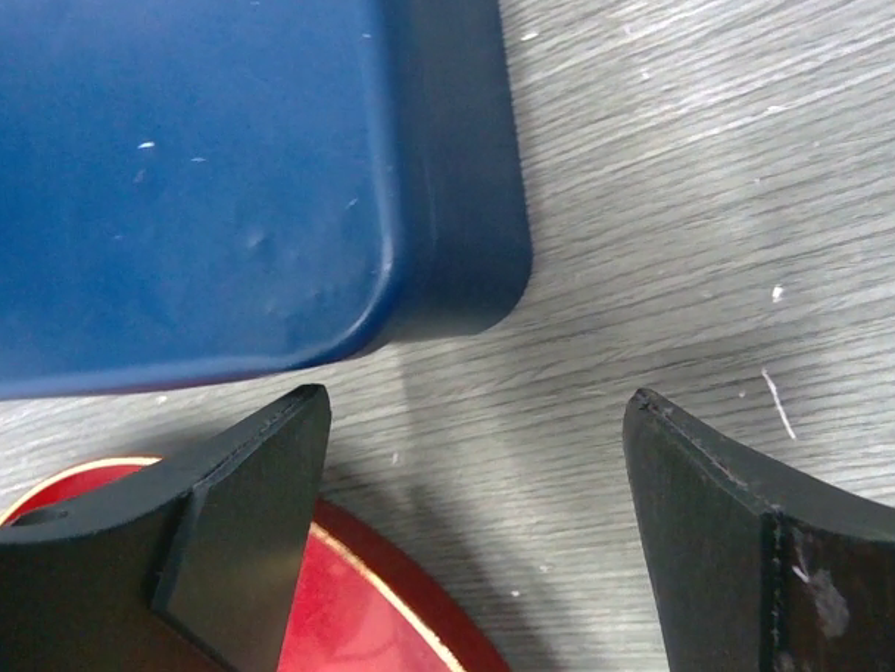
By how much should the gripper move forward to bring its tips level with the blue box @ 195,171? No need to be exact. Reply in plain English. Counting only the direction the gripper points, the blue box @ 195,171 is ahead of the jaw tips by 1 inch.
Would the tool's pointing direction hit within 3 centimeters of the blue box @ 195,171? No.
